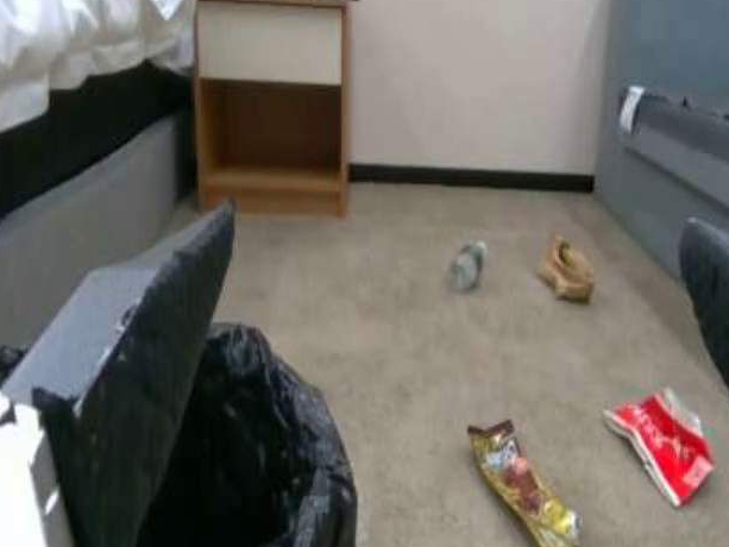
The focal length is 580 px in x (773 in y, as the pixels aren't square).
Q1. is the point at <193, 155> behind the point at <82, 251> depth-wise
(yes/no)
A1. Yes.

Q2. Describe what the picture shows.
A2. A robot gripper is beside a bin lined with a black bag in a bedroom, with wrappers and other crumpled litter scattered on the beige floor.

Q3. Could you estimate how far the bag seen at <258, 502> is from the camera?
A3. Approximately 0.43 m.

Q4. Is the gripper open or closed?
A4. The gripper is open.

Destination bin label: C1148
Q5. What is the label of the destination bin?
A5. C1148

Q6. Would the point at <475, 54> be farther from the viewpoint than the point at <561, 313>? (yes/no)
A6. Yes.

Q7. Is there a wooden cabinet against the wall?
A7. Yes, a small wooden cabinet stands against the back wall.

